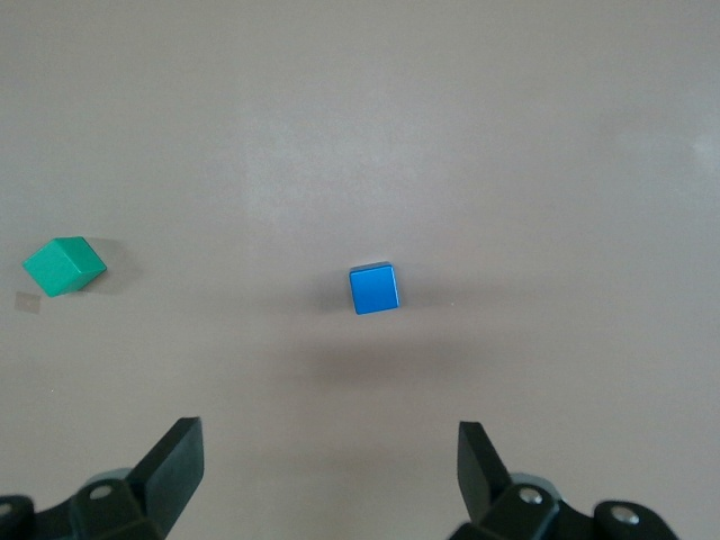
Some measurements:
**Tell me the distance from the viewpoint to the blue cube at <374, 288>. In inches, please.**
about 19.3 in

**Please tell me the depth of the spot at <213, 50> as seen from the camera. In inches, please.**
about 19.7 in

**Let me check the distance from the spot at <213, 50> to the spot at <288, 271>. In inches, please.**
about 10.7 in

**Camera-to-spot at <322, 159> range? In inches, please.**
about 20.4 in

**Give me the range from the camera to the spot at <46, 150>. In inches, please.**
about 20.2 in

